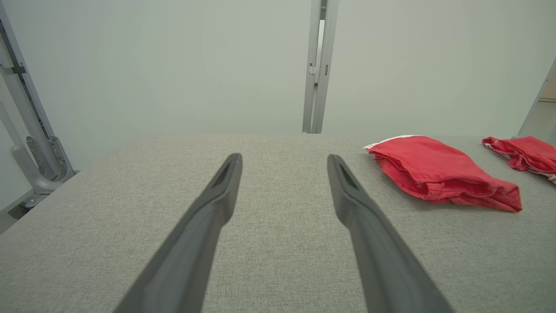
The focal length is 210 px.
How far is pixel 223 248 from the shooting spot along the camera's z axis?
0.236m

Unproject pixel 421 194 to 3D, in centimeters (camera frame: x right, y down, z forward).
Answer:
(19.3, 6.3, 28.1)

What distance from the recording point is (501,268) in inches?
8.65

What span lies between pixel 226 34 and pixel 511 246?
2.674ft

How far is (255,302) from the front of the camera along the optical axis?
193 mm

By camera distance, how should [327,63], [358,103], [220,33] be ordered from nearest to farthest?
[220,33] → [327,63] → [358,103]

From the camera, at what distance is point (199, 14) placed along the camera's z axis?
667 millimetres

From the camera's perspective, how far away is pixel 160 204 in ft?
0.959

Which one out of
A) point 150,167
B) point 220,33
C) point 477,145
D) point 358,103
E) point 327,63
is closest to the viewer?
point 150,167

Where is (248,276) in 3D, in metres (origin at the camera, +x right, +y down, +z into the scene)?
(-0.030, 0.130, 0.212)

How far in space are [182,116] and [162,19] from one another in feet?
1.077

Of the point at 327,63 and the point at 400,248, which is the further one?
the point at 327,63

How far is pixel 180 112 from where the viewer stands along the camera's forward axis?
2.647 ft

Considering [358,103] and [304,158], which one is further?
[358,103]

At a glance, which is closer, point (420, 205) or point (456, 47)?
point (420, 205)

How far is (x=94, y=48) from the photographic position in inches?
27.08

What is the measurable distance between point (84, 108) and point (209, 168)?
763mm

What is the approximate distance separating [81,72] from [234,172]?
96.7 centimetres

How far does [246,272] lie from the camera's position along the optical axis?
215 mm

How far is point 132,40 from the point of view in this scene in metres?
0.687

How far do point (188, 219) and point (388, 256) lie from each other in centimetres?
6.2

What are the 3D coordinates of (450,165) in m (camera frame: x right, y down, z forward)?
(0.254, 0.025, 0.305)

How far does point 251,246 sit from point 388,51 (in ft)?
2.593
